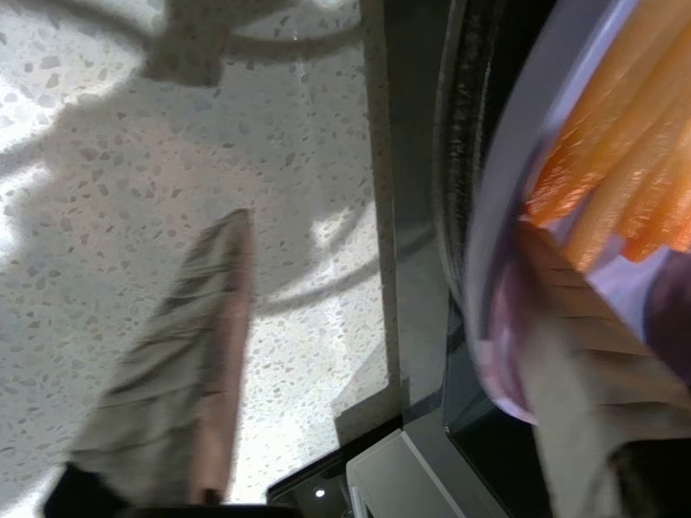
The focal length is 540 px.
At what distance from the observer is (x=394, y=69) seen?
0.557 feet

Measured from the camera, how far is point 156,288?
179 mm

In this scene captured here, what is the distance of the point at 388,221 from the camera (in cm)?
21.7

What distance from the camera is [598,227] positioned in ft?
0.495

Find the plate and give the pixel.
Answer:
[500, 170]

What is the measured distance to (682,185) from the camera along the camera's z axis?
0.142 m
